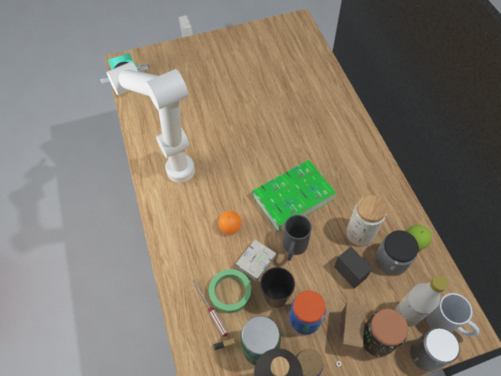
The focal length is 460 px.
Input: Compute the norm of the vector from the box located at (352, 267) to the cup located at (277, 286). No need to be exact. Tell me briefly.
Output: 190 mm or so.
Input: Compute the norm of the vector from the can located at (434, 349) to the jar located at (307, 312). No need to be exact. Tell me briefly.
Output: 272 mm or so.
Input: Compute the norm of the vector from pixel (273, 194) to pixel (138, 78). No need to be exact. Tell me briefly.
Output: 462 mm or so.
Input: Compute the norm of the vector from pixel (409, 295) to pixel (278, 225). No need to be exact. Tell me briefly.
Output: 360 mm or so.
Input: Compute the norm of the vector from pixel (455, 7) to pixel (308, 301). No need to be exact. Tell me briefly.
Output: 786 mm or so.
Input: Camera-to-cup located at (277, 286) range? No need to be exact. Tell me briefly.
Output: Looks like 1139 mm.
